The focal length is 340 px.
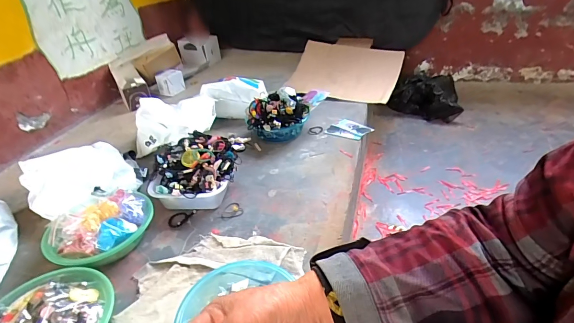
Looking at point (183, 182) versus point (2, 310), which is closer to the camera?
point (2, 310)

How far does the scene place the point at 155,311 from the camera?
2.231 feet

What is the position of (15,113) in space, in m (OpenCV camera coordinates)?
(-1.006, -0.176, 1.251)

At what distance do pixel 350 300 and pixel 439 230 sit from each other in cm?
11.1

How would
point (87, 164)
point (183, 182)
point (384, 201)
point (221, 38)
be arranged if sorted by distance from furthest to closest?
1. point (221, 38)
2. point (384, 201)
3. point (87, 164)
4. point (183, 182)

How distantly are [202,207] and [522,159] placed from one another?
1.227 meters

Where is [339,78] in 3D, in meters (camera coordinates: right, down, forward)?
(0.283, -0.445, 1.809)

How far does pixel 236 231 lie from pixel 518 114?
57.67 inches

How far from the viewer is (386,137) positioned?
5.035 ft

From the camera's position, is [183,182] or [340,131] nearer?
[183,182]

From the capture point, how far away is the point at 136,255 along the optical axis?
0.814 meters

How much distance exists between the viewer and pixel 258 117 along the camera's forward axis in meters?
1.165

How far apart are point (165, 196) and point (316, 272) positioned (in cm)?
67.3

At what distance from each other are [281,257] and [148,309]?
0.290m

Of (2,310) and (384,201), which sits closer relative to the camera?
(2,310)

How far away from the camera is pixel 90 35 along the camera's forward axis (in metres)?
1.623

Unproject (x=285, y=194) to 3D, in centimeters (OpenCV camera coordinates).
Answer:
(-0.5, 9.4, 96.7)

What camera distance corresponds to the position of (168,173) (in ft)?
3.049

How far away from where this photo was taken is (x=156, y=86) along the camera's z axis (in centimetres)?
179.2

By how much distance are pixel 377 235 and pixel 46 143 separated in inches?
52.77

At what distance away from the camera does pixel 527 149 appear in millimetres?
1375

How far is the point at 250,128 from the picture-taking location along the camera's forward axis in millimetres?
1158

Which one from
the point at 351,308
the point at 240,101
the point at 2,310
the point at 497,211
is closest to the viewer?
the point at 351,308
